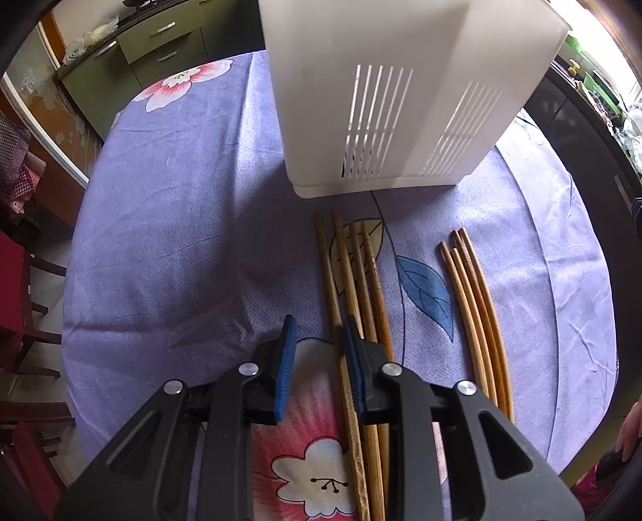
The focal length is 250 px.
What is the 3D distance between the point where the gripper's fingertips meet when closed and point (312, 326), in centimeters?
0.4

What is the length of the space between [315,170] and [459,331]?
0.128 metres

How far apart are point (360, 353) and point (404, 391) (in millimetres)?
26

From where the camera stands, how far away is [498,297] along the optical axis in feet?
0.452

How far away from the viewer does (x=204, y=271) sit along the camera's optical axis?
141 mm

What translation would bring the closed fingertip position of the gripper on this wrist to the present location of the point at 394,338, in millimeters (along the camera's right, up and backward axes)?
(43, -8, 0)

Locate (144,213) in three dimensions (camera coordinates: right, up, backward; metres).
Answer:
(-0.137, 0.039, -0.156)

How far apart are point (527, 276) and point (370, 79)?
179 millimetres

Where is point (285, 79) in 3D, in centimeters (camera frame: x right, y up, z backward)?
(-1.2, 6.7, -7.1)

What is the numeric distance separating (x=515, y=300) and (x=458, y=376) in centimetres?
7.3

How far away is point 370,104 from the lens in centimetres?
8.6

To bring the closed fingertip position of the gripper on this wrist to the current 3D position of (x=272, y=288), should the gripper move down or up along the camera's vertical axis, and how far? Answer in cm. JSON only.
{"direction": "up", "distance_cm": 2.0}

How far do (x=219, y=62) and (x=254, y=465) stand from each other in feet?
1.407

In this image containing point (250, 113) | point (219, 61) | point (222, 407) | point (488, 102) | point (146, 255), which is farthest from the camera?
point (219, 61)

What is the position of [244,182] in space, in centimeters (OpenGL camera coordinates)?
(-5.2, 5.7, -16.1)

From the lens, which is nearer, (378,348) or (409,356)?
(378,348)

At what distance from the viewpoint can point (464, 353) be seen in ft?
0.416

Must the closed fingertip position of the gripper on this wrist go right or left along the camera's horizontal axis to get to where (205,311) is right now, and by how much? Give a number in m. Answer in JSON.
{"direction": "left", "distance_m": 0.067}

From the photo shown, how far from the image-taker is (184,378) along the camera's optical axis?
12.0 centimetres

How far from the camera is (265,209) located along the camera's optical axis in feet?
0.508

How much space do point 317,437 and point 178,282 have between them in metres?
0.125

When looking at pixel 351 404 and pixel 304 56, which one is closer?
pixel 304 56

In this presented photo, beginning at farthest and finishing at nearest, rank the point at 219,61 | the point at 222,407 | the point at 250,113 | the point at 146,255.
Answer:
the point at 219,61, the point at 250,113, the point at 146,255, the point at 222,407

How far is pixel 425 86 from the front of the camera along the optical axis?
76mm

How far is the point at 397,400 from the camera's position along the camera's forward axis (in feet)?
0.212

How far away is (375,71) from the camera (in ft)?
0.228
